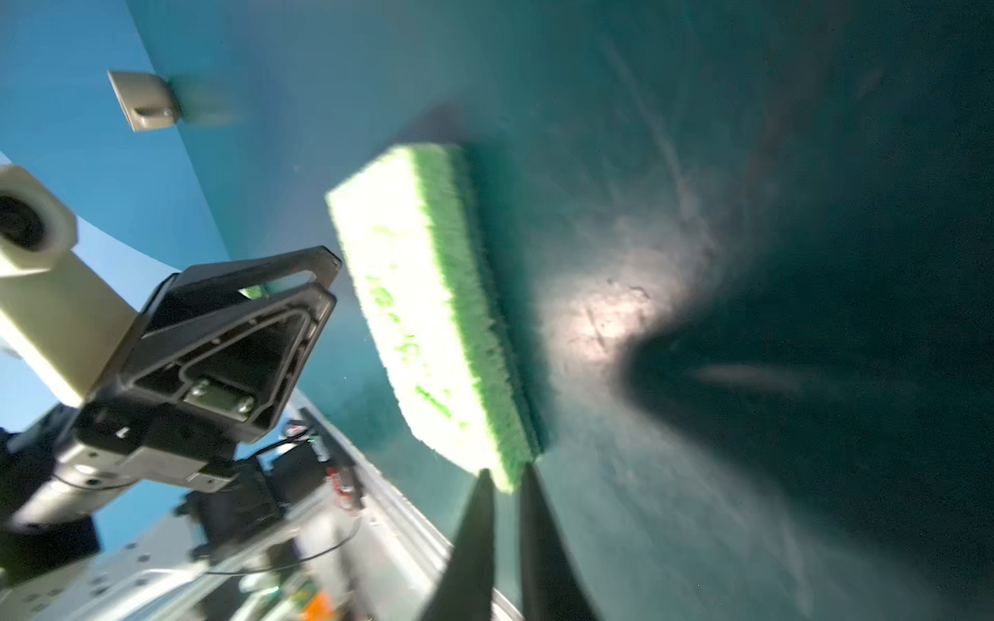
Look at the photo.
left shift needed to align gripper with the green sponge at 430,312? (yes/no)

Yes.

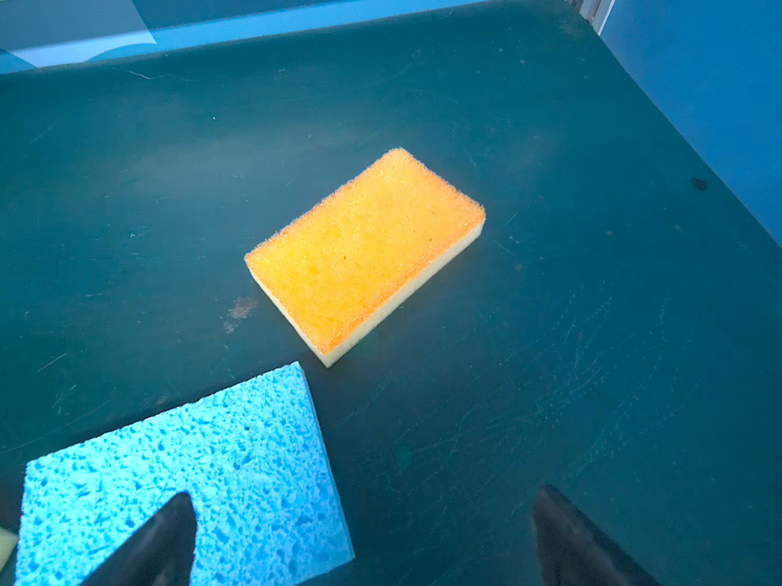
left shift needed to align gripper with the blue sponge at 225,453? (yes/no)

Yes.

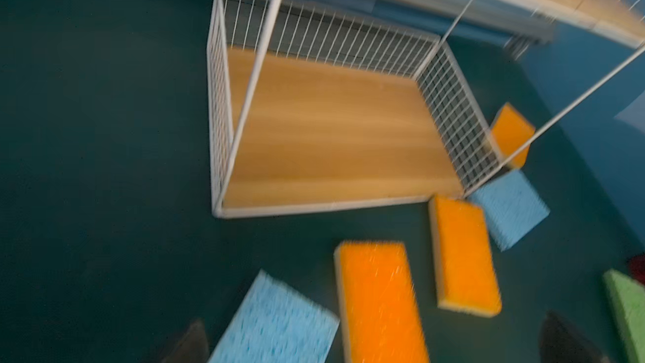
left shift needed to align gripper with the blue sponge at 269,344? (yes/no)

Yes.

